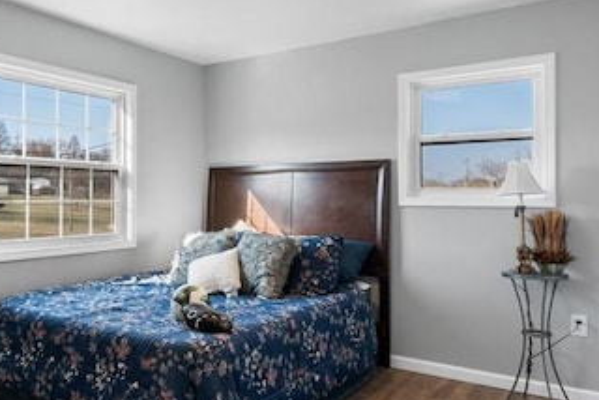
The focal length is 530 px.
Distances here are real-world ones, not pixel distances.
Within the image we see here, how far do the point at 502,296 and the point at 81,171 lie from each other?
119 inches

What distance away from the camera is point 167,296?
3172 mm

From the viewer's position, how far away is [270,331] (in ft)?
8.50

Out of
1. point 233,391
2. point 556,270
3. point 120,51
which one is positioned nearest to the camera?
point 233,391

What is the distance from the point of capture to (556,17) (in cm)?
360

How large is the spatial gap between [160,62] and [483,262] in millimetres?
2931

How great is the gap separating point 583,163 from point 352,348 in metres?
1.78

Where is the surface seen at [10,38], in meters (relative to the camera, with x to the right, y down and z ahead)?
(-1.86, -1.04, 3.12)

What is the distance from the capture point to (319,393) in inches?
116

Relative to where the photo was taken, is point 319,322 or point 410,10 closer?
point 319,322

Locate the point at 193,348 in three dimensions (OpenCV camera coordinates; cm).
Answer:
(-45, 62, 215)

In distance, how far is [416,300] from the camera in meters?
3.94

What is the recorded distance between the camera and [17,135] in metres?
3.29

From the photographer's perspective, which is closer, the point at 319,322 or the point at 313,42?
the point at 319,322

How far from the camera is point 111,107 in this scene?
4022mm

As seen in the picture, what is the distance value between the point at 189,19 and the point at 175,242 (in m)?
1.89

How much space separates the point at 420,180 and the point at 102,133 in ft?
7.98

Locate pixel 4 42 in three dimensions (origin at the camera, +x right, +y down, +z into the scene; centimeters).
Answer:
(-188, -101, 309)

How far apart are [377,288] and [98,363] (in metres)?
2.22

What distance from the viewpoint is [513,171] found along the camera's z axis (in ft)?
10.8

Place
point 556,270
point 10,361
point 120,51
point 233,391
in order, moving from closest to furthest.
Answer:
point 233,391
point 10,361
point 556,270
point 120,51

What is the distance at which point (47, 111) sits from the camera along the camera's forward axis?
138 inches

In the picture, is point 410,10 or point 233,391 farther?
point 410,10
